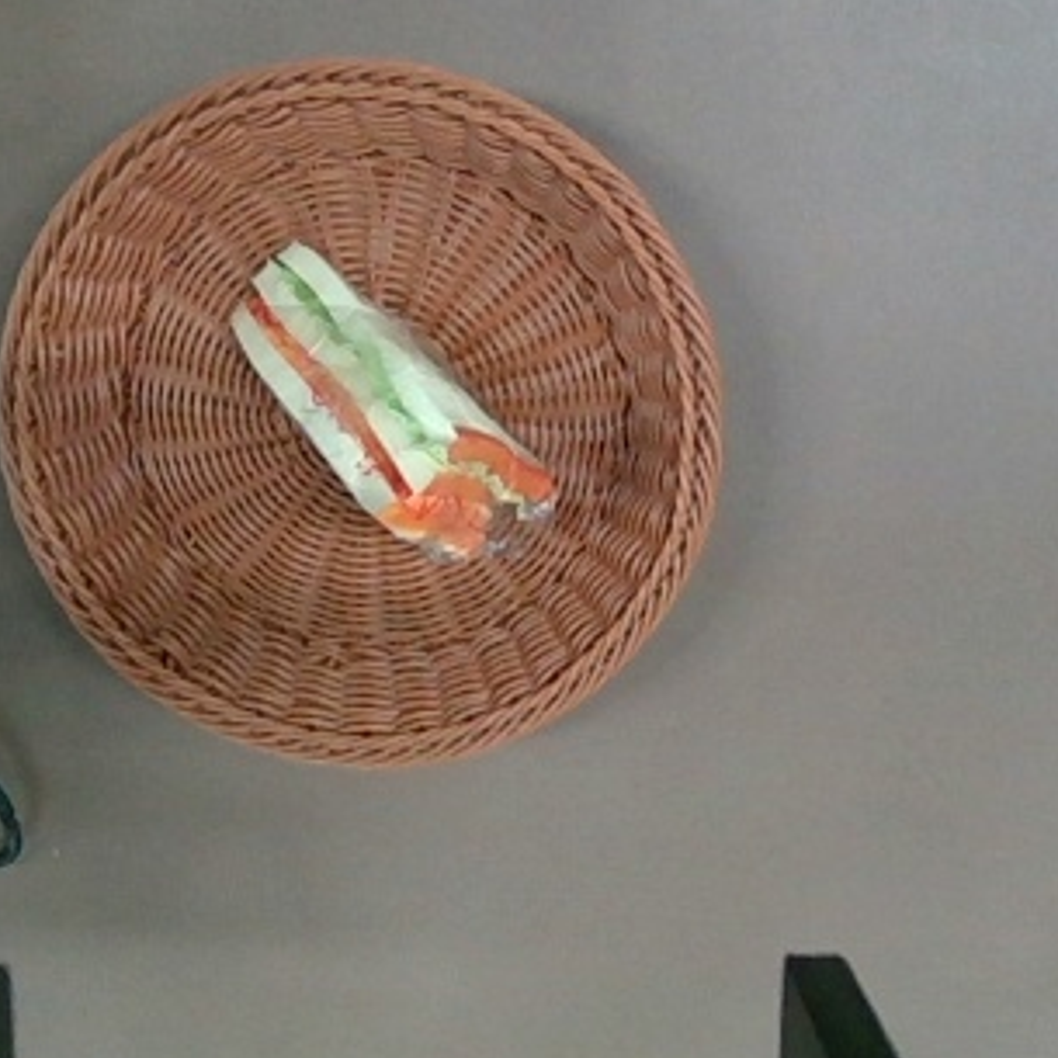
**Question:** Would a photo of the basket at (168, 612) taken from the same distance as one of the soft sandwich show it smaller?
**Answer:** no

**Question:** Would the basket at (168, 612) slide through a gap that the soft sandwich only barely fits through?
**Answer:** no

